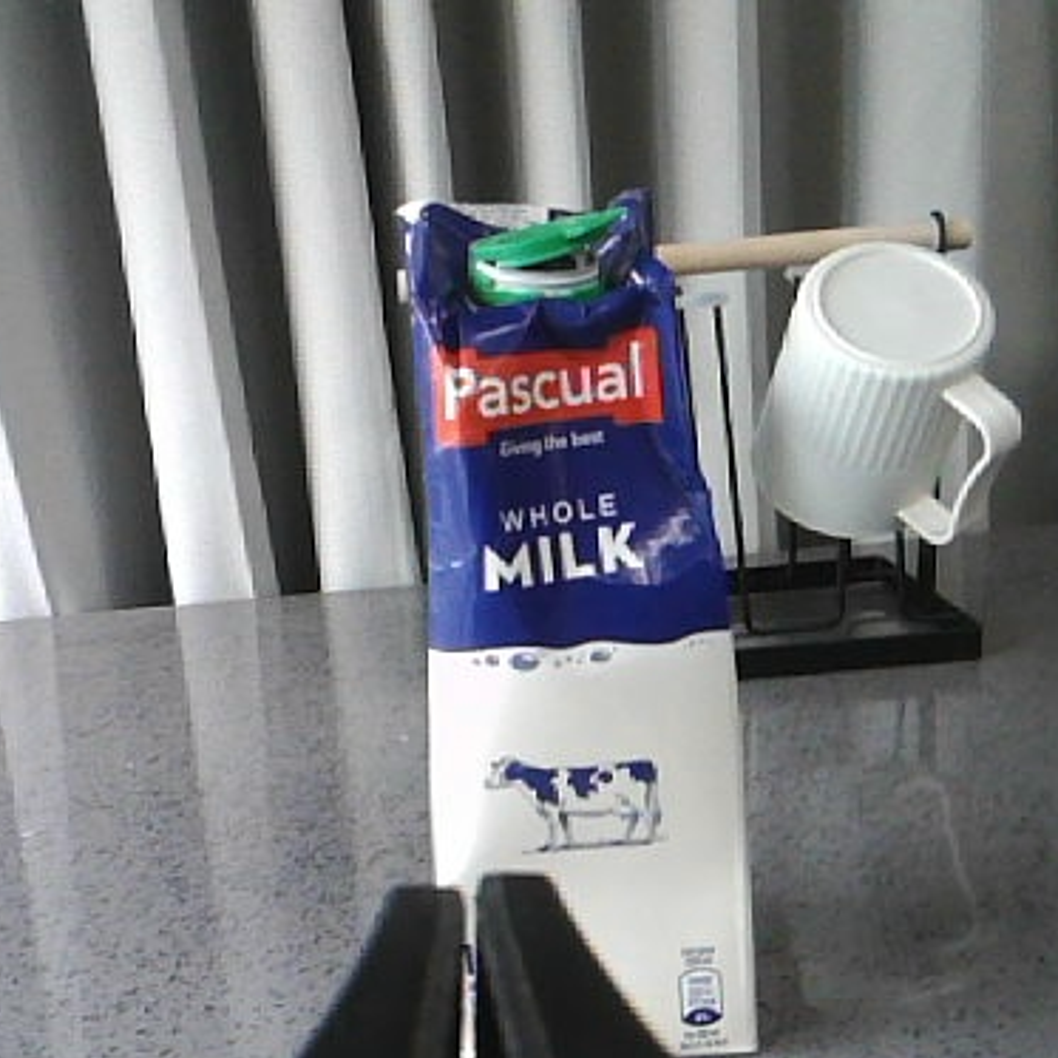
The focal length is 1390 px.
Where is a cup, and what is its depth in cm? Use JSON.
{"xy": [875, 384], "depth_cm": 53.1}
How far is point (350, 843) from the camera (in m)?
0.465
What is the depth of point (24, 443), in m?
0.739
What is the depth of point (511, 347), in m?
0.288
